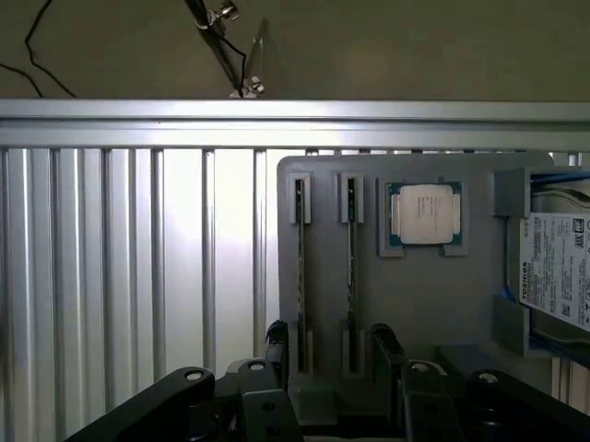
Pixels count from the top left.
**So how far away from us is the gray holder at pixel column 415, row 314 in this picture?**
27 centimetres

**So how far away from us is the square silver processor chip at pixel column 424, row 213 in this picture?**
25 centimetres

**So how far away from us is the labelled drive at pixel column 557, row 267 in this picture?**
21 centimetres

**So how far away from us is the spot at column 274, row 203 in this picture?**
28 centimetres

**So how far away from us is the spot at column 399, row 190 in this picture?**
26 centimetres

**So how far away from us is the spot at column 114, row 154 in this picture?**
28 centimetres

